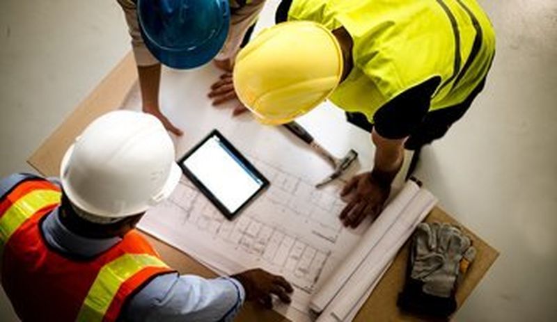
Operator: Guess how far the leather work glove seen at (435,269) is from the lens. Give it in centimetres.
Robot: approx. 254.7 centimetres
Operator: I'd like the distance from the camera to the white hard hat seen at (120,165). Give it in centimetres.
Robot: approx. 213.6 centimetres
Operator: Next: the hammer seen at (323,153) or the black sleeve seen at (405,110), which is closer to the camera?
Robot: the black sleeve
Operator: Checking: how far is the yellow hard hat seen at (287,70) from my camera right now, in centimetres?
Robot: approx. 227.1 centimetres
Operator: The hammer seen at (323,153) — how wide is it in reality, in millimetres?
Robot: approx. 112 millimetres
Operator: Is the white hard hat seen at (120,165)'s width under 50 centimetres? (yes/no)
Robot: yes
